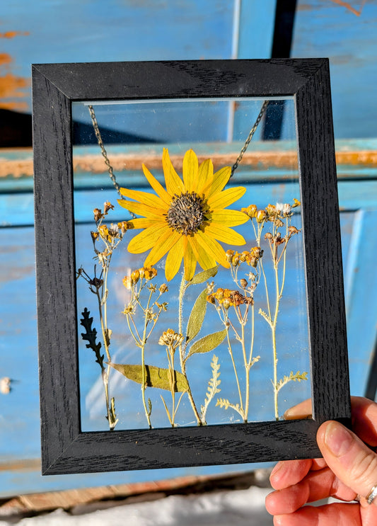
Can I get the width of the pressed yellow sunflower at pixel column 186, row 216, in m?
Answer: Approx. 0.064 metres.
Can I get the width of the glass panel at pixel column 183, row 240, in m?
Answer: Approx. 0.114 metres.
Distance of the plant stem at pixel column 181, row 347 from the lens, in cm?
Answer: Approx. 29.1 centimetres.
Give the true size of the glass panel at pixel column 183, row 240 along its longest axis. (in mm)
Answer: Approx. 164 millimetres.
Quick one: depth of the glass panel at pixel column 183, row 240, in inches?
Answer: Approx. 11.5 inches.
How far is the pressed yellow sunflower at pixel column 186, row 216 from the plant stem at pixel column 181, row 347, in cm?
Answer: Approx. 6.7 centimetres.
